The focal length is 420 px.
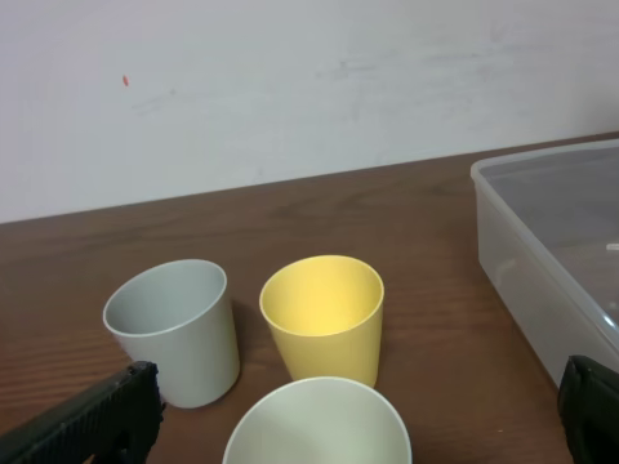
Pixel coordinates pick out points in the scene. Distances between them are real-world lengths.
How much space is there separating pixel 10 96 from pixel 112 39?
0.15 meters

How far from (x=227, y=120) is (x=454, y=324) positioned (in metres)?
0.39

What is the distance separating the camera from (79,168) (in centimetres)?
58.4

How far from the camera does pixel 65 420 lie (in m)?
0.07

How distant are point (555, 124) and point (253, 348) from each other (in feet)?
1.69

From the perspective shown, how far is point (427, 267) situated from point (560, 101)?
1.163 ft

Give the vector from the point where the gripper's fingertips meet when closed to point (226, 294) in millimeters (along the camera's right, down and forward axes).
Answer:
(-62, 7, 183)

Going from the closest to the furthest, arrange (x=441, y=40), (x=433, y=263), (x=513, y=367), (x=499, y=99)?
1. (x=513, y=367)
2. (x=433, y=263)
3. (x=441, y=40)
4. (x=499, y=99)

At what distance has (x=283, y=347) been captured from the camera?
0.25 meters

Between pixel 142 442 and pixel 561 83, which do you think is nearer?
pixel 142 442

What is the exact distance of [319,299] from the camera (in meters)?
0.30

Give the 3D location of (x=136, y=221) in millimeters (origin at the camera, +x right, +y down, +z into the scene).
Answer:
(-223, -14, 568)

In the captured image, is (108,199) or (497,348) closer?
(497,348)

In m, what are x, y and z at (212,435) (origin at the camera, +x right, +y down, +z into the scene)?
(-0.063, 0.134, 0.281)

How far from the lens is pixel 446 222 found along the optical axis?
45.4cm

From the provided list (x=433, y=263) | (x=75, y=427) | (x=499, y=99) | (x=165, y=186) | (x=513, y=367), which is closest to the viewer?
(x=75, y=427)

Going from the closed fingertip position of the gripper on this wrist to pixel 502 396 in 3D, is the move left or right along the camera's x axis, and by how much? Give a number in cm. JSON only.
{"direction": "right", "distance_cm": 12.0}

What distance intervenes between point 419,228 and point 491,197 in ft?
0.49

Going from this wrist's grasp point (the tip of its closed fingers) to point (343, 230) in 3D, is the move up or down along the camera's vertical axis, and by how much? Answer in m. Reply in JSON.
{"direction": "up", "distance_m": 0.036}

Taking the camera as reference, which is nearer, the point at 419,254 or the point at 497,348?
the point at 497,348

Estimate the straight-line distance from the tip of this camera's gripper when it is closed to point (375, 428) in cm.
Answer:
12.1

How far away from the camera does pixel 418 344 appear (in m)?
0.32

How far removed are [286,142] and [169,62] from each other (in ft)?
0.55

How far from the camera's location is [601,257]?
360 mm

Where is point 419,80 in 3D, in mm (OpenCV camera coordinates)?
(143, -196, 531)

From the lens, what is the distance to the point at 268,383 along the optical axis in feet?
1.02

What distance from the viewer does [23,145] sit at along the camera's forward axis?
0.57 m
